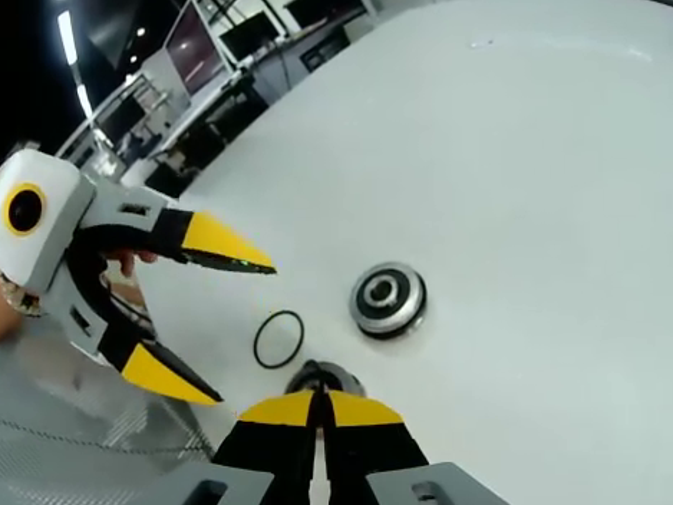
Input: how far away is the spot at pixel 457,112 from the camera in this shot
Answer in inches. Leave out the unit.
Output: 10.4
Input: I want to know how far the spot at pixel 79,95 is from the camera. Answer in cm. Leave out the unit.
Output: 282.5
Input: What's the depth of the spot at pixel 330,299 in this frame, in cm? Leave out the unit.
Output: 20.1
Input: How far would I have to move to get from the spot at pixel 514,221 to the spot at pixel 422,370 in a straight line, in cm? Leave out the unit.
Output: 10.5
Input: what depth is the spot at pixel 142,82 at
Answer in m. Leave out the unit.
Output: 3.615
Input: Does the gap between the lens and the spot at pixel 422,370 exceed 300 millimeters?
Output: No.
